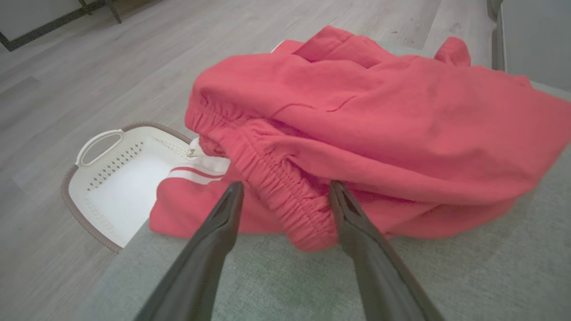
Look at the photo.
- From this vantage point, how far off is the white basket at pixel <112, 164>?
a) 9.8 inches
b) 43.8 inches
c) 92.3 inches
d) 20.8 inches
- d) 20.8 inches
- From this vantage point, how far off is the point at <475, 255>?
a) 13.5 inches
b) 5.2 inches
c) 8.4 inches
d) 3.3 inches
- b) 5.2 inches
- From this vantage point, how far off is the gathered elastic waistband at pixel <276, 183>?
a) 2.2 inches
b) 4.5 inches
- b) 4.5 inches
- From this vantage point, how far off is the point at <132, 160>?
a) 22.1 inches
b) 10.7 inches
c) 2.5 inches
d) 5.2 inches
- a) 22.1 inches
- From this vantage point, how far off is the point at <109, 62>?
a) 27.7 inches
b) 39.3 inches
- b) 39.3 inches
